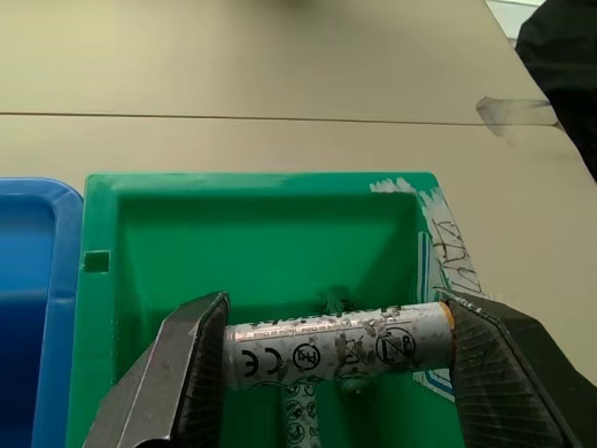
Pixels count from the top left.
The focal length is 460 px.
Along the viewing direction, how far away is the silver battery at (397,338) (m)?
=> Approx. 0.091 m.
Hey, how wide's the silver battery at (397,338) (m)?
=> Approx. 0.013 m.
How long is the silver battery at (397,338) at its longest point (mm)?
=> Approx. 46 mm.
